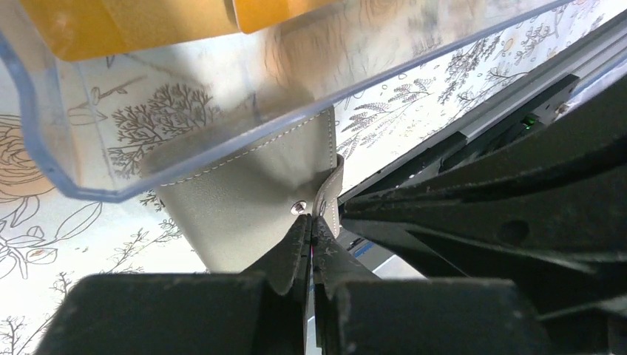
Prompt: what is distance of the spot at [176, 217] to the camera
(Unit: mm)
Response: about 135mm

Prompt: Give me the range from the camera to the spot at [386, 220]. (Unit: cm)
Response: about 12.5cm

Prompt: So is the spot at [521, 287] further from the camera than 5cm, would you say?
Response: yes

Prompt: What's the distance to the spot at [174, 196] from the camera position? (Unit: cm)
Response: about 12.5cm

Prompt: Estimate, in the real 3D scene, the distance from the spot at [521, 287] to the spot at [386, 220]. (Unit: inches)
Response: about 2.0in

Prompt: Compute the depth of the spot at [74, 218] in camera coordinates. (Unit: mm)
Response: about 116mm

